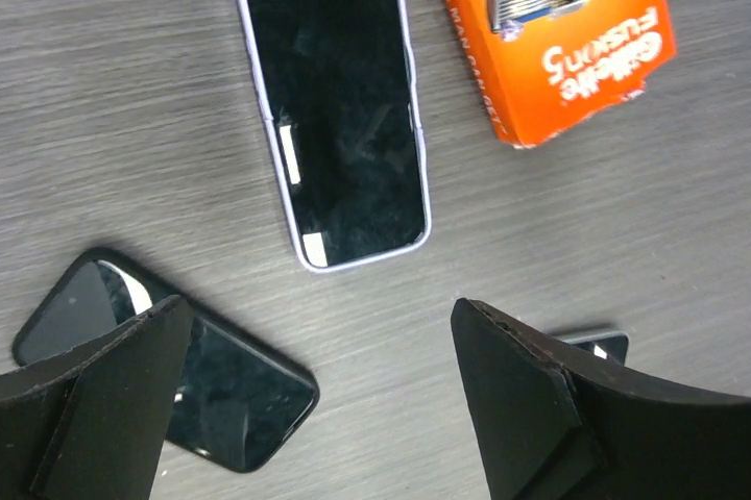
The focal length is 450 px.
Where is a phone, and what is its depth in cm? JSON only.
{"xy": [329, 47], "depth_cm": 21.1}
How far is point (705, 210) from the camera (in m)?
0.307
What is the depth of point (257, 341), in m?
0.253
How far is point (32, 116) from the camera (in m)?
0.198
